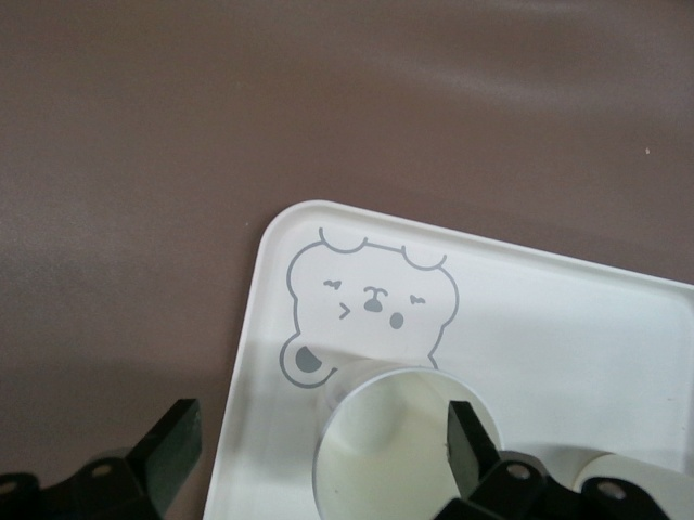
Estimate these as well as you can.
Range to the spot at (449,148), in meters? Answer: Around 0.262 m.
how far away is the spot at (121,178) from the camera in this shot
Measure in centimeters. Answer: Around 22.7 cm.
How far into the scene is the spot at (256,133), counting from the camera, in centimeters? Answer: Around 24.2 cm.
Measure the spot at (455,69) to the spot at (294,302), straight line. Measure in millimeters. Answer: Around 179 mm.
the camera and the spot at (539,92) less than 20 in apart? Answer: Yes.
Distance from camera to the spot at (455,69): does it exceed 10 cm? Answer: Yes.
